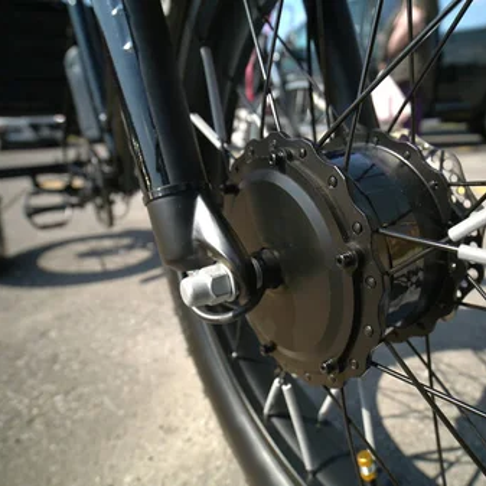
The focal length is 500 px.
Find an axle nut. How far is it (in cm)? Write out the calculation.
Location: (208, 286)
Endpoints: (180, 293), (232, 281)
Apparent size = √((232 − 180)² + (293 − 281)²) = 53 px
Actual size ≈ 2.8 cm
Distance = focal length × actual size / apparent size = 500 × 2.8 / 53 = 26.4 cm
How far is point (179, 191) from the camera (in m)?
0.278
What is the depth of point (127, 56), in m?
0.276
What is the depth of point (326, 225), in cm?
26.2
